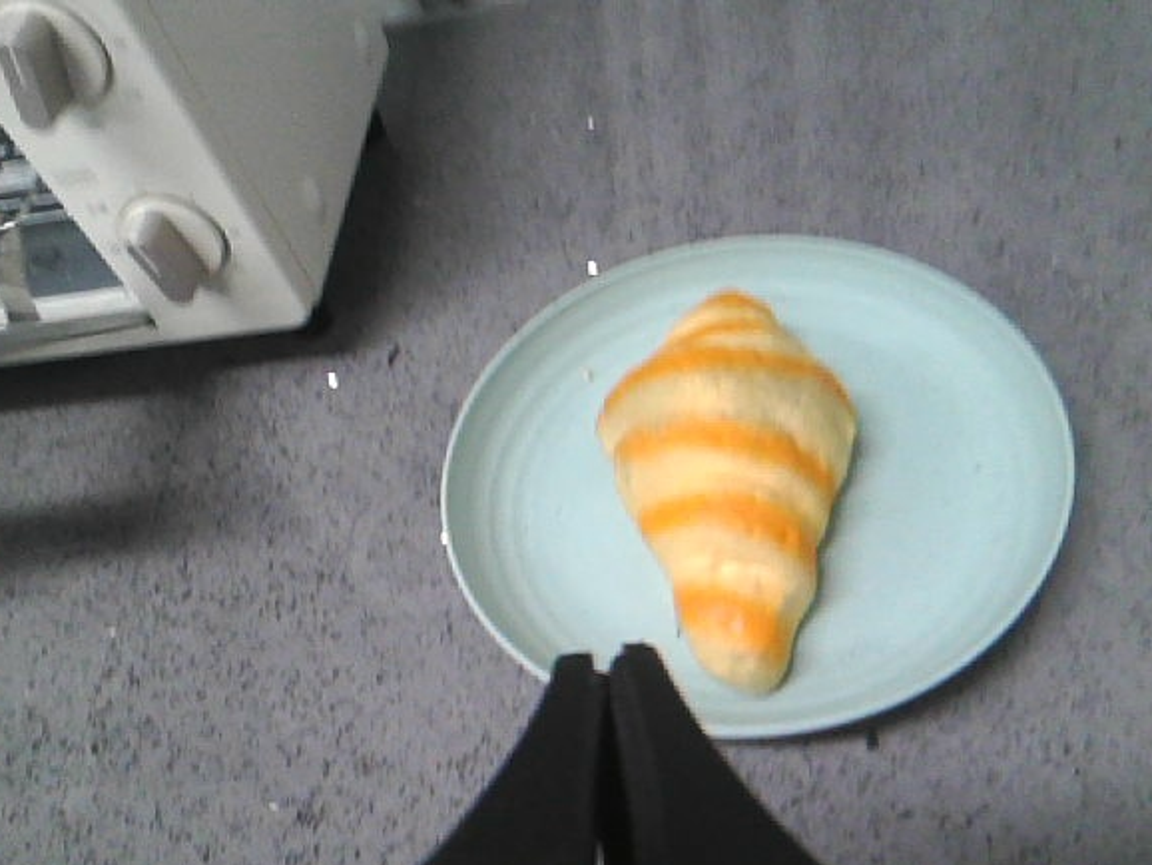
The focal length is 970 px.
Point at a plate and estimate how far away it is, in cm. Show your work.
Pixel: (953, 509)
Endpoints: (478, 382), (1043, 577)
Size in pixels = √((1043 - 478)² + (577 - 382)²) = 598 px
Actual size ≈ 19.6 cm
Distance = focal length × actual size / size in pixels = 970 × 19.6 / 598 = 31.8 cm
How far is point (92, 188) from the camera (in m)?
0.337
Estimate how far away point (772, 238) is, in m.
0.371
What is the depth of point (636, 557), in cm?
32.4
